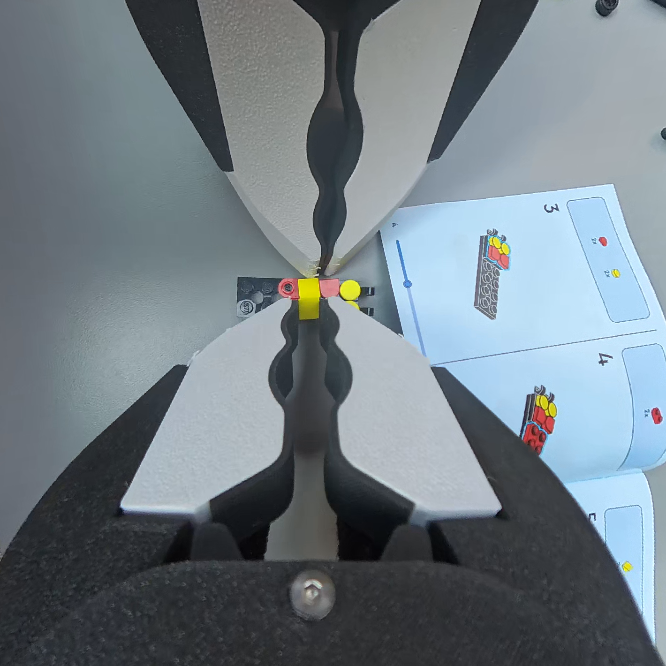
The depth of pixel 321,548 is 15.8cm.
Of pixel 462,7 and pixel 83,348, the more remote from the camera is pixel 83,348.
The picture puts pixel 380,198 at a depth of 11.9cm.
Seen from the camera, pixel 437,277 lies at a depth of 15.2cm.
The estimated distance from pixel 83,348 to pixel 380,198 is 12.5cm.
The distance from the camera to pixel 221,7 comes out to 7.7cm.
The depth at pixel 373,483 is 6.8cm.
